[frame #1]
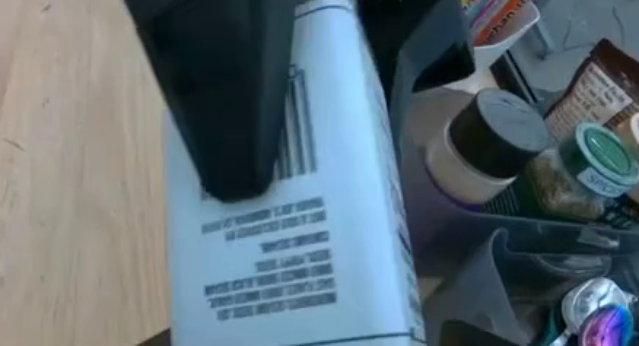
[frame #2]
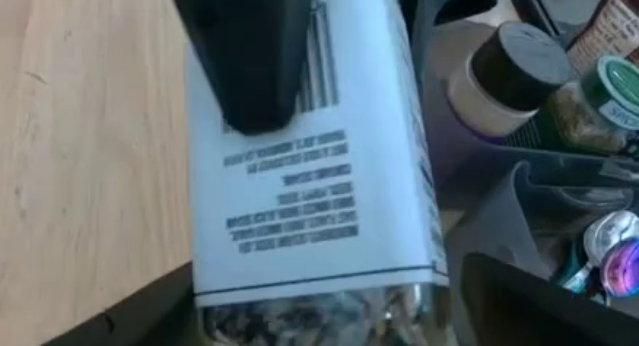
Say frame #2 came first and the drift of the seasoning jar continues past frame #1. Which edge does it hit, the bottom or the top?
The bottom

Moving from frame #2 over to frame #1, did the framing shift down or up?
Up

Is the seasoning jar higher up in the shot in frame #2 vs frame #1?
Yes

